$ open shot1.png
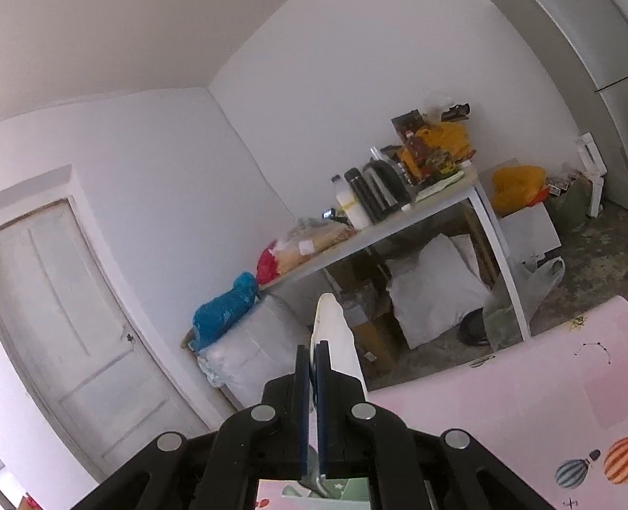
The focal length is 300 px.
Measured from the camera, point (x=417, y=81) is 1.75m away.
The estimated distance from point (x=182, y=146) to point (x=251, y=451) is 2.50m.
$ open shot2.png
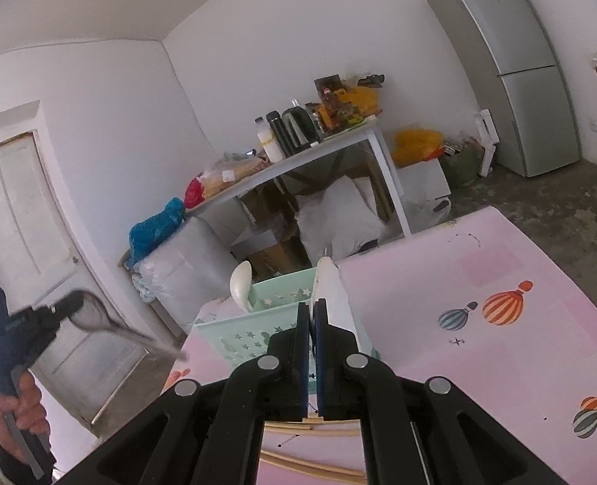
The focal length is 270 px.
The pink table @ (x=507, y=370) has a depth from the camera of 0.18m.
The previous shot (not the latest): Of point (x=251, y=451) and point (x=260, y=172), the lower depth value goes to point (x=251, y=451).
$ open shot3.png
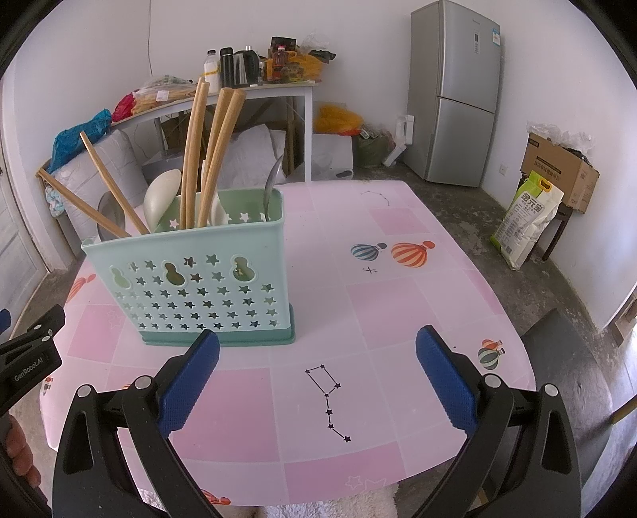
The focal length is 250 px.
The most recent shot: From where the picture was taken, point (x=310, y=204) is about 0.47m away.
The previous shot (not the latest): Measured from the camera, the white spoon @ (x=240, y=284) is 0.33m away.
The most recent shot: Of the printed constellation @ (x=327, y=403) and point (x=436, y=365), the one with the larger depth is the printed constellation @ (x=327, y=403).
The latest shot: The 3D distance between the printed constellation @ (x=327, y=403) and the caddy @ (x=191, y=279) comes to 0.16m.
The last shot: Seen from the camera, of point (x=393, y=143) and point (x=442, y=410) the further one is point (x=393, y=143).
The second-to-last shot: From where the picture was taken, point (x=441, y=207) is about 1.13m away.
